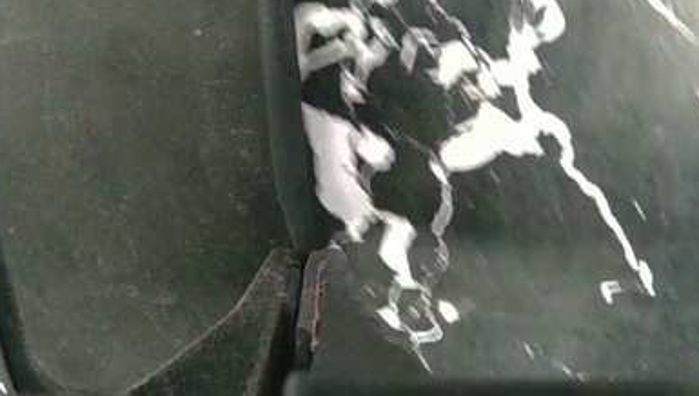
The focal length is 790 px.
Estimate how far from the lens the point at <610, 151> is.
approximately 0.149m

Check whether the distance from the camera to the point at <489, 46> is below 0.07m. True or false?
false

distance camera the point at <249, 238>
approximately 0.178m

Does the point at <80, 80> fall at a range of less than 0.37m from the camera? True or false?
true

Estimate how far from the lens the point at <162, 286> is.
approximately 0.194m

Could you estimate how far the point at <182, 206> is from the camera?
approximately 0.178m

Less than 0.5m between the lens and the point at <29, 291>? True or false?
true

Estimate how far the point at <610, 151> lies from the point at <162, 286> in the physical scene.
approximately 0.110m

